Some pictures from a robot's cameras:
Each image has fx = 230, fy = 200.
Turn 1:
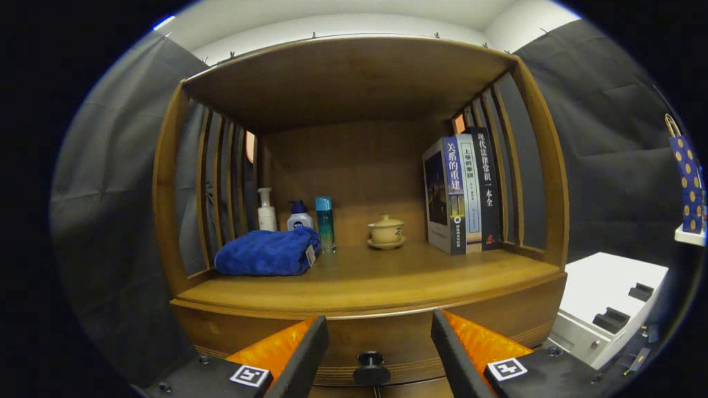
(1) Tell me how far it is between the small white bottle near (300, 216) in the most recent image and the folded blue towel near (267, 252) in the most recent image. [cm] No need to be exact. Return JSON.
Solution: {"answer_cm": 19}
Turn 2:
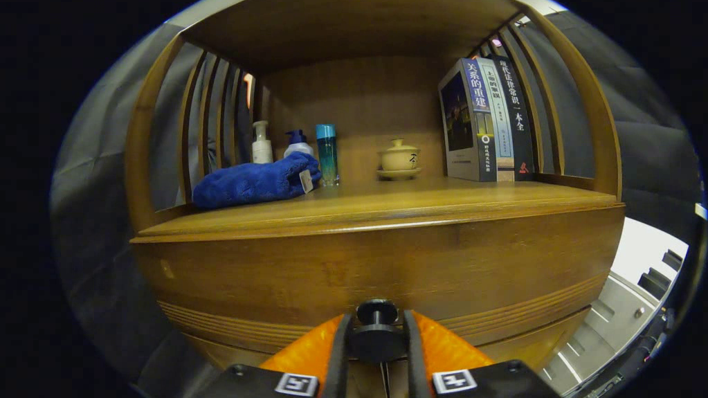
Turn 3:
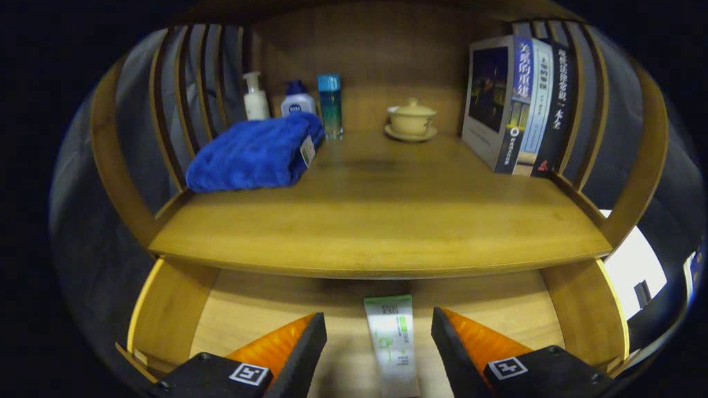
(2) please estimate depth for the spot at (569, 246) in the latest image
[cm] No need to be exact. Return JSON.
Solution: {"answer_cm": 14}
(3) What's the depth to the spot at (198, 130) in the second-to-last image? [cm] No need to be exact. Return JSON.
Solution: {"answer_cm": 30}
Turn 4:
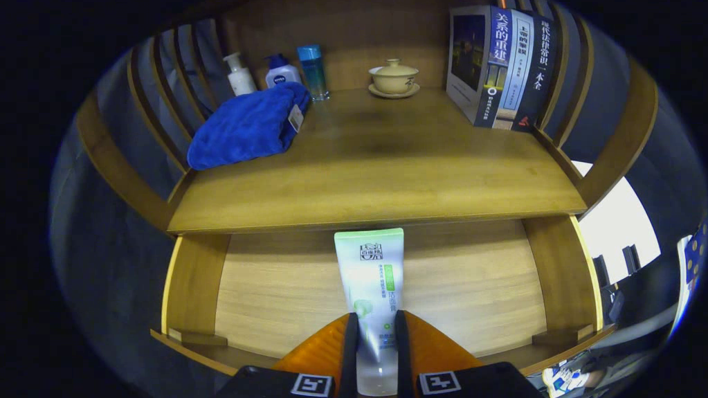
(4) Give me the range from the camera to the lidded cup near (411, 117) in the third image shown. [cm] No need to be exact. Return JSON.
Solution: {"answer_cm": 33}
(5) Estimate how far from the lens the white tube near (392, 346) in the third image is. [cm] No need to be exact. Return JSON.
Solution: {"answer_cm": 18}
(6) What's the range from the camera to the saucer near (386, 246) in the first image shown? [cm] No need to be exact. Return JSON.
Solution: {"answer_cm": 47}
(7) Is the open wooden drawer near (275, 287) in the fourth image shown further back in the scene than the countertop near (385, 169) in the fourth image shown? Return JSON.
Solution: {"answer": true}
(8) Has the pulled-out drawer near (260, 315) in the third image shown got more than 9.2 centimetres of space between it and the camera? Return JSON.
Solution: {"answer": true}
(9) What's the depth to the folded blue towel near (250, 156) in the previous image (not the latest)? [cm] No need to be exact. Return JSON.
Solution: {"answer_cm": 24}
